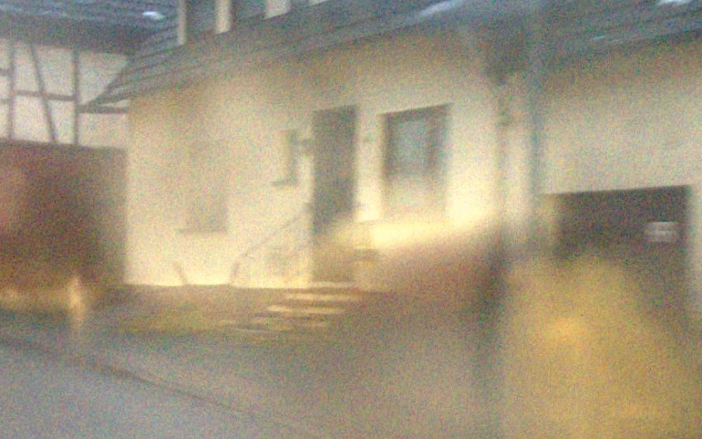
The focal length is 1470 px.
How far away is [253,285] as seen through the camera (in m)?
22.2

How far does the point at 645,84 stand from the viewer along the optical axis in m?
15.3

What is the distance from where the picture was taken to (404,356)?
18522mm

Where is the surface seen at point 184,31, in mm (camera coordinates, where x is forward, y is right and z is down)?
(24690, -2800, -3016)

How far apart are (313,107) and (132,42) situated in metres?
8.02

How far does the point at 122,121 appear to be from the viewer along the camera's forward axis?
1087 inches

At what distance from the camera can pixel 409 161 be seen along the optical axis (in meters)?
19.4

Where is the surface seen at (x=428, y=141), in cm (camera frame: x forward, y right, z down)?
(1925, 100, -97)

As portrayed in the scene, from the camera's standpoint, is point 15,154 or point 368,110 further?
point 15,154

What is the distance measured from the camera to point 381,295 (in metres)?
19.2

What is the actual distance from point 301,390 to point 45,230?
13.1 meters

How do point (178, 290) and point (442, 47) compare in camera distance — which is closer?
point (442, 47)

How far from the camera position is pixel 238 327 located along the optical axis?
22094 millimetres

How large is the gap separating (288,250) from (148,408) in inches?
334

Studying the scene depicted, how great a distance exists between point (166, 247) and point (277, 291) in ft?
12.4

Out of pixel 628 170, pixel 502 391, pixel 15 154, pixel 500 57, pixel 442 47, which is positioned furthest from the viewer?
pixel 15 154

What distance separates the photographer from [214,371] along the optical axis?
1600 cm

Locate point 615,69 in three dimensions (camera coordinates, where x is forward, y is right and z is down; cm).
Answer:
(1564, 275, -148)

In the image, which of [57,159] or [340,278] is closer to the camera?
[340,278]

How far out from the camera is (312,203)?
818 inches

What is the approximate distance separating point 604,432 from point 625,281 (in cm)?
596

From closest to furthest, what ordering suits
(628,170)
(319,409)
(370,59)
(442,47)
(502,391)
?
(319,409)
(502,391)
(628,170)
(442,47)
(370,59)

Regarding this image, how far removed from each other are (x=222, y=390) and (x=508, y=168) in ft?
15.5
